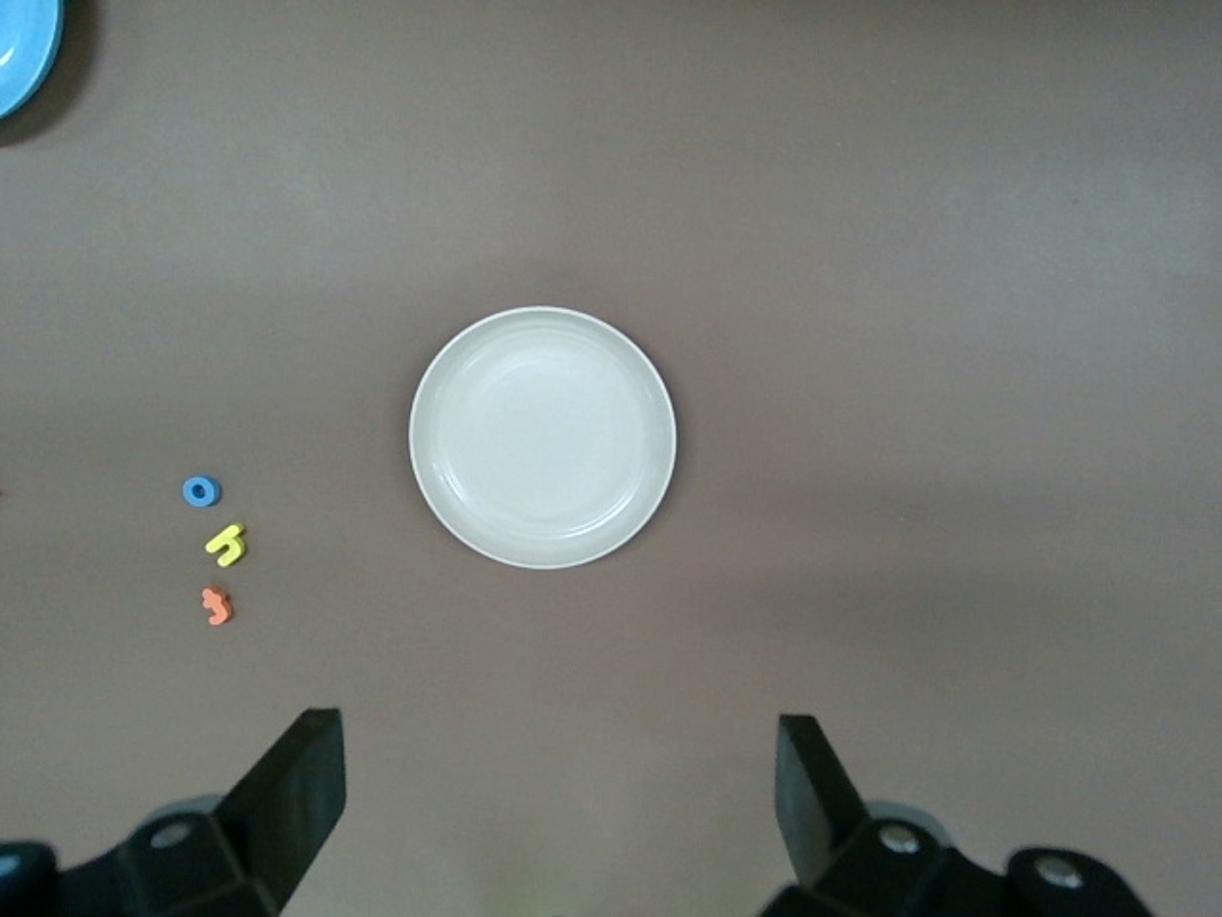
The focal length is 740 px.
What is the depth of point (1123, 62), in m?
0.519
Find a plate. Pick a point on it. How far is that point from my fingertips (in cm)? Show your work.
Where the fingertips would meet: pixel (567, 730), depth ≈ 16.4 cm
Plate: pixel (541, 434), depth ≈ 57.0 cm
Ahead = object depth - fingertip depth = 57.0 - 16.4 = 40.6 cm
Right of the fingertips ≈ -4.6 cm
Down from the fingertips ≈ -8.0 cm
Distance = sqrt(ahead^2 + right^2 + down^2) = sqrt(40.6^2 + (-4.6)^2 + (-8.0)^2) = 41.6 cm
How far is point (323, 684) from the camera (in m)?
0.619
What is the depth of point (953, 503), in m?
0.581
